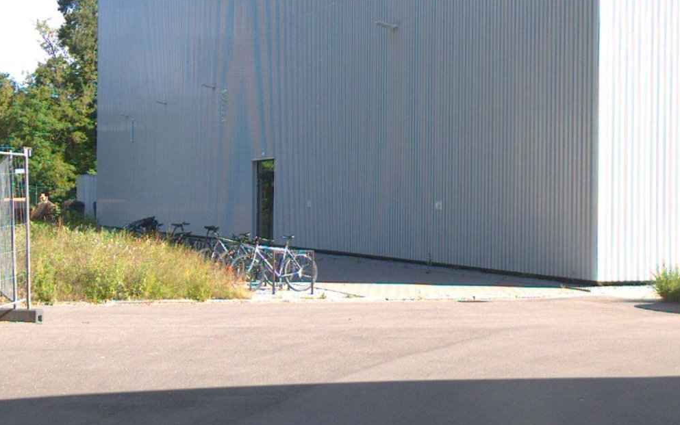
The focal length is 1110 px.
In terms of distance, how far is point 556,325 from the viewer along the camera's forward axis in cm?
1439

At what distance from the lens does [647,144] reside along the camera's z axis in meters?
22.2

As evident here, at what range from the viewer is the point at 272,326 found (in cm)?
1318

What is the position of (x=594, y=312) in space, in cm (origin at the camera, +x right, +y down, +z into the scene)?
(378, 142, 1702)

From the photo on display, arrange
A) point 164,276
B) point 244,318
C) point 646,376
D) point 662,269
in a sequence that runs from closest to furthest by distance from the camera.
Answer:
point 646,376 → point 244,318 → point 164,276 → point 662,269

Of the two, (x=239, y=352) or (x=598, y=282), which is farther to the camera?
(x=598, y=282)

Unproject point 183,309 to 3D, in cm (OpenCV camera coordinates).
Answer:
(-226, 134, 1589)

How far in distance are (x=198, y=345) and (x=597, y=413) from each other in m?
4.38

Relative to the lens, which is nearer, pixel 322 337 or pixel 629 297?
pixel 322 337

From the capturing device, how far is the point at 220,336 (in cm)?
1226

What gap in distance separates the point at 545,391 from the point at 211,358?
3.15m

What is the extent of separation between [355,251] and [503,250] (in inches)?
308

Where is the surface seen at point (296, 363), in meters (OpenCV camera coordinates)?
(-0.41, 1.34, 10.26)

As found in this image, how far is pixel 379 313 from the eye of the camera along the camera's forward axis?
15694 millimetres

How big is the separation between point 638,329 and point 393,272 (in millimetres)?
11684

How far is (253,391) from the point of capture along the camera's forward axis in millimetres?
8772

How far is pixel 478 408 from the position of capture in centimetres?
838

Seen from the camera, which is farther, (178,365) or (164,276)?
(164,276)

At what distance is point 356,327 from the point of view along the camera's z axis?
43.7 feet

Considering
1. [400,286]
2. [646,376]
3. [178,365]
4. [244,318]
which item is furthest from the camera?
[400,286]

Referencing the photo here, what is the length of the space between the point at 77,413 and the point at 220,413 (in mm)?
1035

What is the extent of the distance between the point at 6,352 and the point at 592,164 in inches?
560

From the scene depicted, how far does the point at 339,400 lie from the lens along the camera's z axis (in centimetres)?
845
